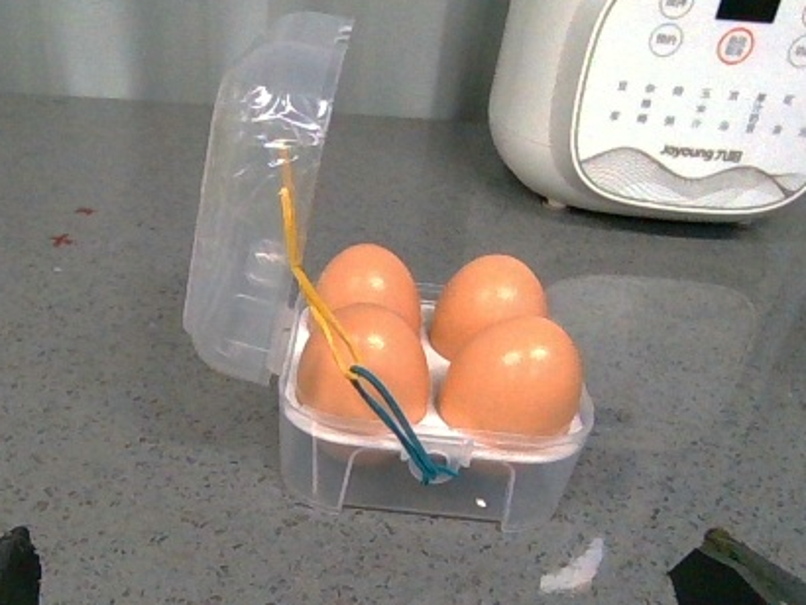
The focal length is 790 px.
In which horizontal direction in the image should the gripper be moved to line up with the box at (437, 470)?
right
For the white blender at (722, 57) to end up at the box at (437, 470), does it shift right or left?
left
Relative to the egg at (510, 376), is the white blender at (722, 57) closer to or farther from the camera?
farther
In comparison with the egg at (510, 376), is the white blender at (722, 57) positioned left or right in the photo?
right
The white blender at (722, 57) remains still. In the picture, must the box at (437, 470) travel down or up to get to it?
up
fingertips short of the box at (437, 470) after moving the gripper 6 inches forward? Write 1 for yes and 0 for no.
0
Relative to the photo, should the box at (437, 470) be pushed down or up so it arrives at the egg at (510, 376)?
up
